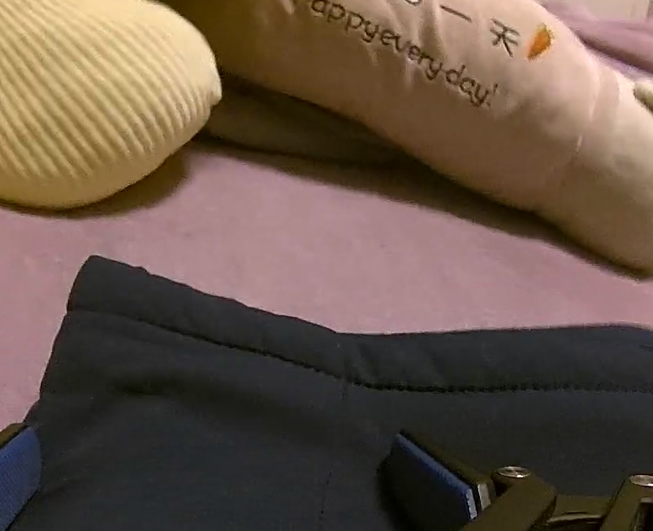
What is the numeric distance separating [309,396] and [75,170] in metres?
0.184

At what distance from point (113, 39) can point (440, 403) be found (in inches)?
9.16

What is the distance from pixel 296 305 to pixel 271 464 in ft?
0.416

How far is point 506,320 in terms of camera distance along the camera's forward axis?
298mm

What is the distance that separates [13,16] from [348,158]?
240 millimetres

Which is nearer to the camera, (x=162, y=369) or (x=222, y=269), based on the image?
(x=162, y=369)

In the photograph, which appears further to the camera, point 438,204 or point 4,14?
point 438,204

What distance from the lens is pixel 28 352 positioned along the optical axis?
0.627ft

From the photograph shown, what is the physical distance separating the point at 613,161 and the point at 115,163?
0.313m

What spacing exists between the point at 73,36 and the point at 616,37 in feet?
1.769

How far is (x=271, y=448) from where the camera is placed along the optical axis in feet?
0.471

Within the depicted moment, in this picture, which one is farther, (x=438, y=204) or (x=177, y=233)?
(x=438, y=204)

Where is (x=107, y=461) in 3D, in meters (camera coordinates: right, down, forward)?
(-0.050, 0.046, 0.130)

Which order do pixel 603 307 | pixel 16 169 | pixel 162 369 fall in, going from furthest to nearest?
pixel 603 307, pixel 16 169, pixel 162 369

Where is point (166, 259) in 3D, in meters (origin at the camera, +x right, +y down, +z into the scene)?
(-0.071, -0.003, 0.266)

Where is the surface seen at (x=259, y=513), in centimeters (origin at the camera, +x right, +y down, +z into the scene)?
(-1.4, 5.6, 13.0)

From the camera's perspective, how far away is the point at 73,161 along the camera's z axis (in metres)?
0.269

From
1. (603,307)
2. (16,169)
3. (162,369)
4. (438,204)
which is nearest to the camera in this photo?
(162,369)

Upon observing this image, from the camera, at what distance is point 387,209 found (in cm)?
37.9

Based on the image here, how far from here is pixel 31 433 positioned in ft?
0.384

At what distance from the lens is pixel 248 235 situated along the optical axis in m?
0.306

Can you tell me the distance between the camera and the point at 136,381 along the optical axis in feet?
0.467

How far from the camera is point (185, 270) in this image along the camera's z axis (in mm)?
263
